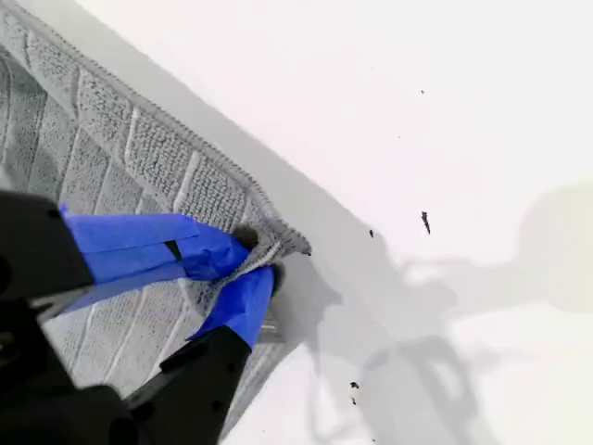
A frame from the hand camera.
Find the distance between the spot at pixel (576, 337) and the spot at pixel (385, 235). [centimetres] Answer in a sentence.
The distance separating the spot at pixel (576, 337) and the spot at pixel (385, 235) is roughly 7.7 centimetres.

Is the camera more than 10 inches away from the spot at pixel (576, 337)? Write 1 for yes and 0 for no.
0

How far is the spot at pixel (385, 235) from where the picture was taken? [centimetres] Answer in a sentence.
The estimated depth of the spot at pixel (385, 235) from the camera is 17.3 centimetres.

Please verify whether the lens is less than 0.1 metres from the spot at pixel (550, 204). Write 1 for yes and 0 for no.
0

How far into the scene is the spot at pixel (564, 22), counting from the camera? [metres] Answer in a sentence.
Looking through the camera, the spot at pixel (564, 22) is about 0.133 metres away.

